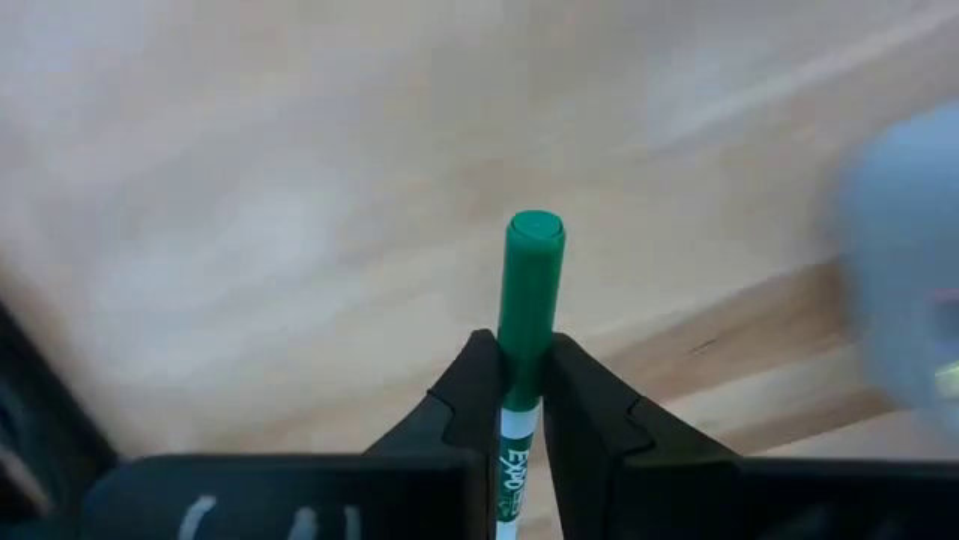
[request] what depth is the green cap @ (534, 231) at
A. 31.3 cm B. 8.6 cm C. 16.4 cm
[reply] B.
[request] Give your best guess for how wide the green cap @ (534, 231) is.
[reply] 1.0 cm.
